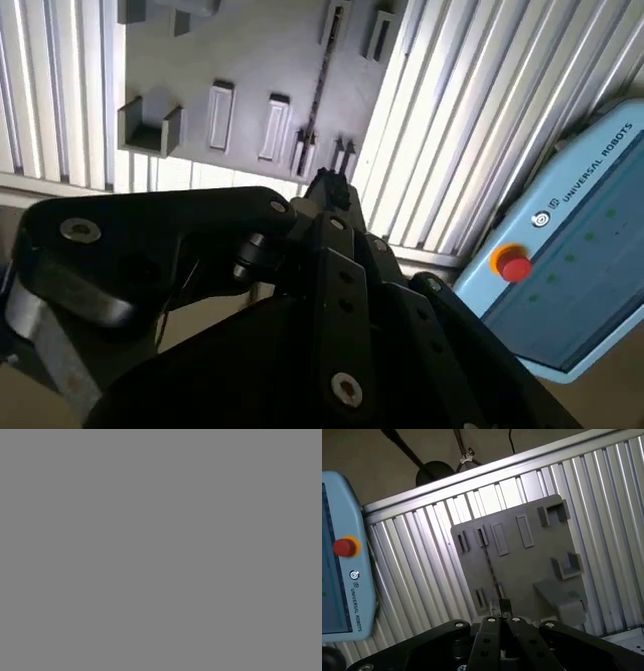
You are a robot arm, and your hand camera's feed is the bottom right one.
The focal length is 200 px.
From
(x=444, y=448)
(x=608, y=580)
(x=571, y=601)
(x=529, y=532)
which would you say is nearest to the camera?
(x=571, y=601)

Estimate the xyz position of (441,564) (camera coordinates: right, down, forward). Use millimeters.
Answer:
(-77, 24, 373)

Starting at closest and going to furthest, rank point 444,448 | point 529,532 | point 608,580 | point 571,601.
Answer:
point 571,601 → point 529,532 → point 608,580 → point 444,448

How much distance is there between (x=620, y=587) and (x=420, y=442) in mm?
1151

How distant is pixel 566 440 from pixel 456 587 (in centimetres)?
33.0

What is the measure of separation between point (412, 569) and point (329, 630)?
7.22 inches

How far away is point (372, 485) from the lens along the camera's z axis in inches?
43.87

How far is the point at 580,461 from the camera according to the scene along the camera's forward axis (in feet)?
1.161

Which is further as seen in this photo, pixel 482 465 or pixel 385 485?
pixel 385 485

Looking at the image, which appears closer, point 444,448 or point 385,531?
point 385,531

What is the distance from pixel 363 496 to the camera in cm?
112.6

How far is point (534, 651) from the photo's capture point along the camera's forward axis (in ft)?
0.264

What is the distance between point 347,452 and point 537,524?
1.230 metres

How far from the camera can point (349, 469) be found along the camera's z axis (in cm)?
110.3

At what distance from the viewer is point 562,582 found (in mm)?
367

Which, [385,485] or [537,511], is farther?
[385,485]

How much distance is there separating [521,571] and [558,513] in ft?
0.400

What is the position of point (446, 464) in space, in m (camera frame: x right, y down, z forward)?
(-0.205, -0.484, 1.089)

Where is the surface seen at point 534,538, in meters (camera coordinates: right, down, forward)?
(0.092, -0.024, 0.358)

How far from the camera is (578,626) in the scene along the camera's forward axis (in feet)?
1.246

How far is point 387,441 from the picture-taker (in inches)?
42.55

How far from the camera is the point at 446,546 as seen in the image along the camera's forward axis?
37.0 centimetres

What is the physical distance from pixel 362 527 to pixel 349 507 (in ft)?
0.119
